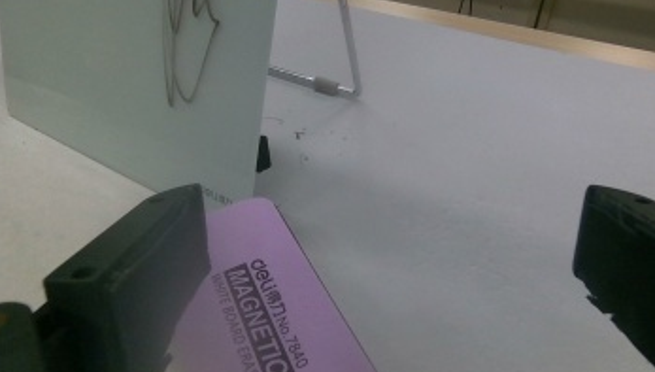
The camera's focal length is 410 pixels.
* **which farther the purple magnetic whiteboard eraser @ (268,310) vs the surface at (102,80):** the surface at (102,80)
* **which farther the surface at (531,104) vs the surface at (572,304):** the surface at (531,104)
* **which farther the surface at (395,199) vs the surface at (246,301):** the surface at (395,199)
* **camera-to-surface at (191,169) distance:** 8.2 inches
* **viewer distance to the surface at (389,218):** 8.2 inches
